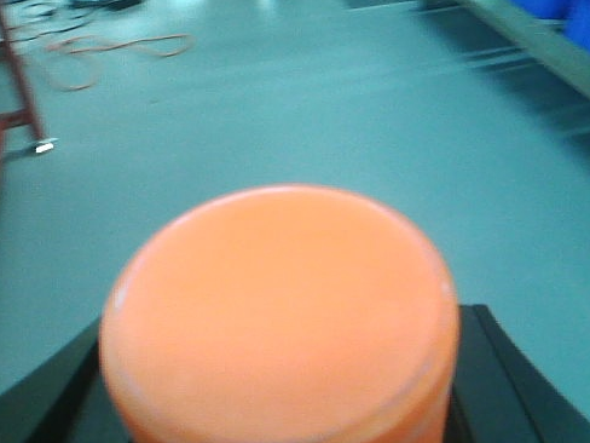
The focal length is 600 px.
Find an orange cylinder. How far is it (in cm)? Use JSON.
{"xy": [278, 310], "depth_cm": 9.6}
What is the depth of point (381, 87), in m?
2.215
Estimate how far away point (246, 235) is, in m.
0.111
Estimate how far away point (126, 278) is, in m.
0.106
